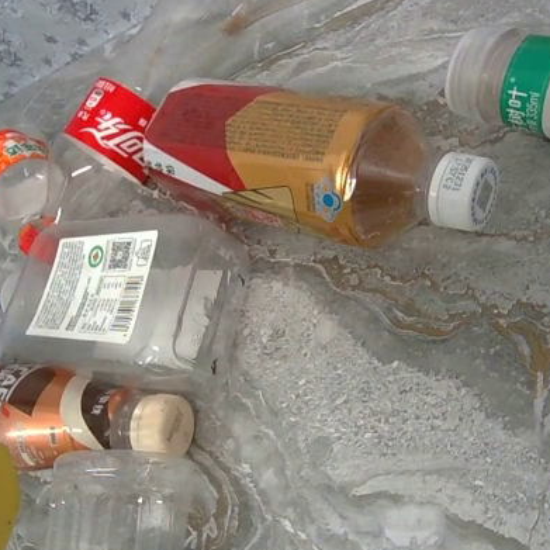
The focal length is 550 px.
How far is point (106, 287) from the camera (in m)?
0.290
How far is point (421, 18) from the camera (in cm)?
32.1
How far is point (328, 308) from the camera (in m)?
0.272
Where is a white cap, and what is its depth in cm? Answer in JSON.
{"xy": [464, 179], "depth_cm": 20.9}
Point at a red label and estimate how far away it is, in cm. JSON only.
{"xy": [111, 121], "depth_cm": 35.2}
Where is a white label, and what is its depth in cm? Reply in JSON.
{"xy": [92, 297], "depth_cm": 29.2}
